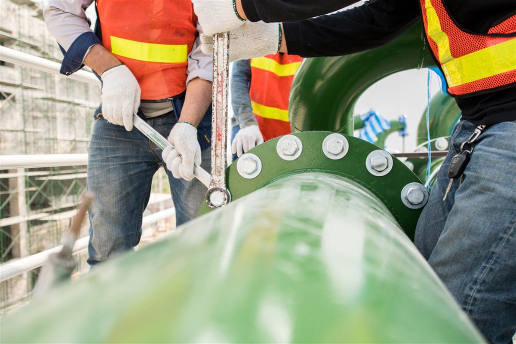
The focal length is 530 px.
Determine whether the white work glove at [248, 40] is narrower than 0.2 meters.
yes
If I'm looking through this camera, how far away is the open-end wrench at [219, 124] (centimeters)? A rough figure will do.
131 centimeters
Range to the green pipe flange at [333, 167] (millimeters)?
1176 millimeters
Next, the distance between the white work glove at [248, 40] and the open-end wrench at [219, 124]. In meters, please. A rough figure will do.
0.28 meters
